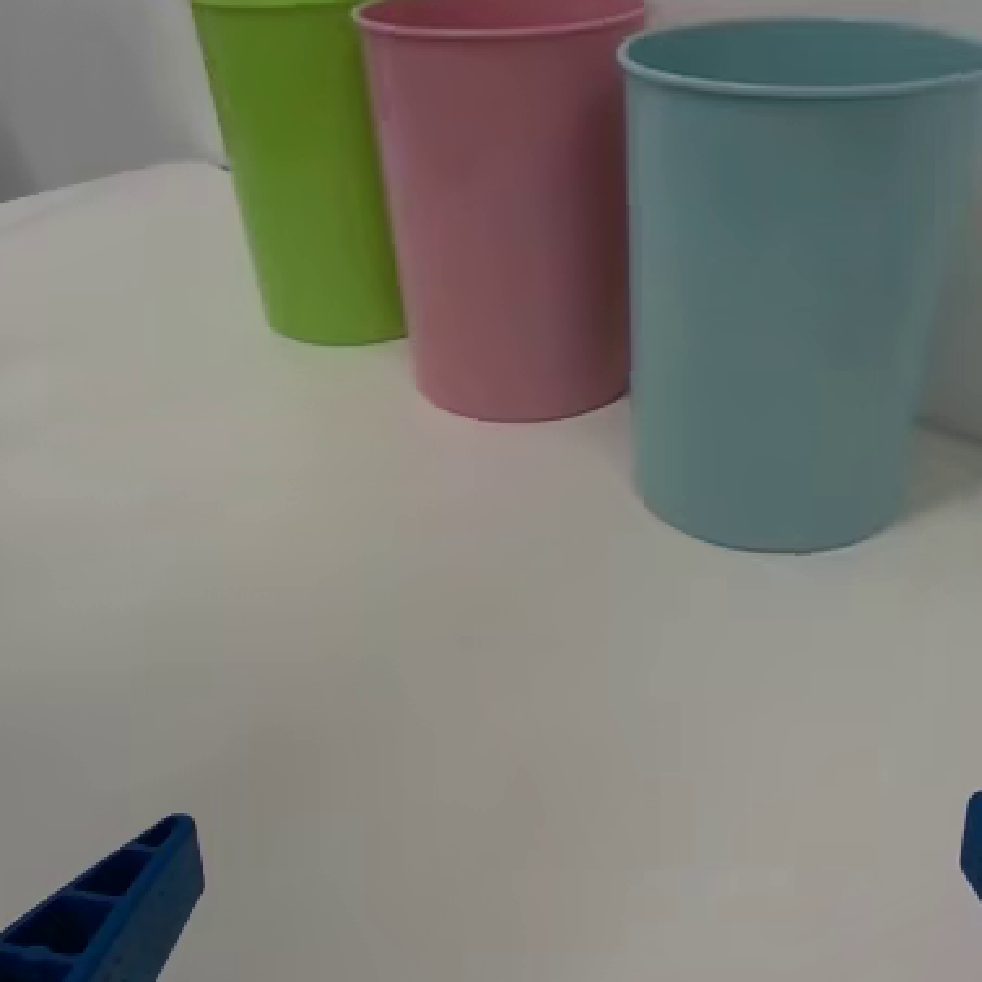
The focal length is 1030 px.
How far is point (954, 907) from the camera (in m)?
0.35
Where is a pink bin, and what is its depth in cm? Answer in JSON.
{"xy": [502, 149], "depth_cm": 52.9}
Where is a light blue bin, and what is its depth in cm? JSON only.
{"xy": [793, 235], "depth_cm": 41.7}
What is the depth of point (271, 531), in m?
0.54
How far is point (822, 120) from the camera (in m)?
0.39
